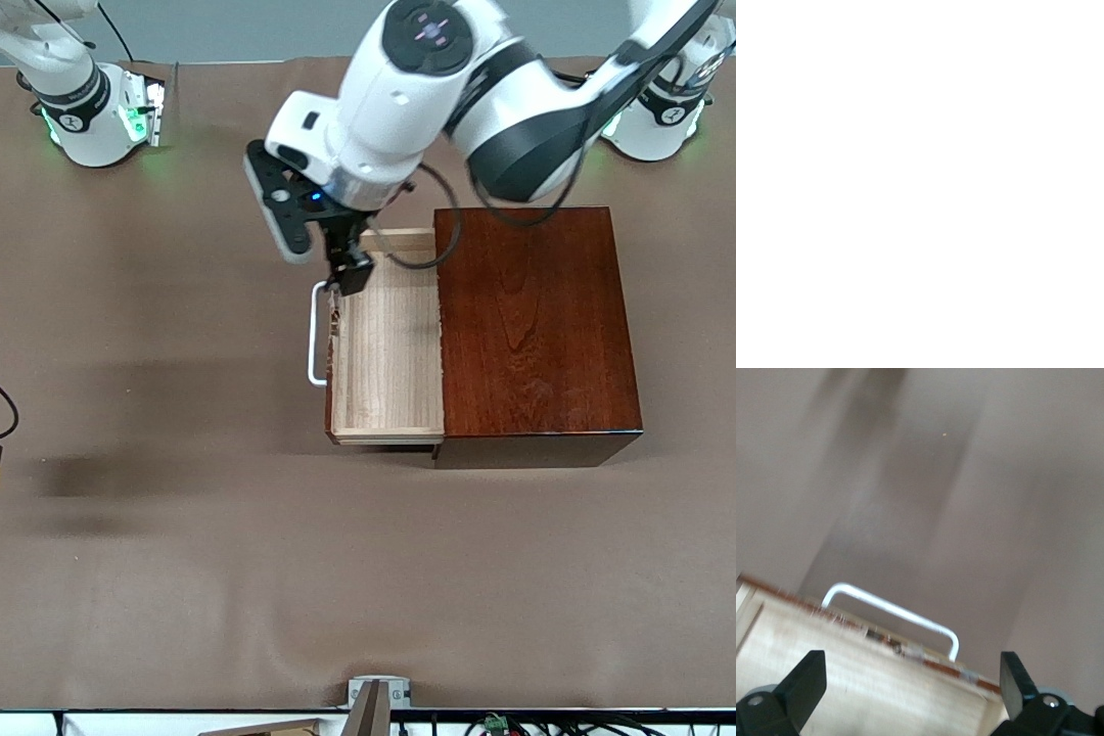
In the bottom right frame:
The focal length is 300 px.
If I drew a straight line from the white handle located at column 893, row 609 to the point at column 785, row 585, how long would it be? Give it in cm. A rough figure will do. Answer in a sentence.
I'd say 18 cm.

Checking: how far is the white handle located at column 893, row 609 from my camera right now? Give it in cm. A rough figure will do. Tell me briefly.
About 49 cm from the camera.

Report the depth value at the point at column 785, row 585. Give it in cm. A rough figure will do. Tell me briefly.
48 cm, roughly.

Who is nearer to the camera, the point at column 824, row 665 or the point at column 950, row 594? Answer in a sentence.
The point at column 824, row 665 sits closer.

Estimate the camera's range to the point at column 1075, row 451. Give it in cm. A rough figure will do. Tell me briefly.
58 cm.

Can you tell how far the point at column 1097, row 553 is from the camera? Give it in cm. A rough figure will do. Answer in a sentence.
That's 55 cm.

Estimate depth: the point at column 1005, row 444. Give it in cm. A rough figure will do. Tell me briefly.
Estimated at 56 cm.

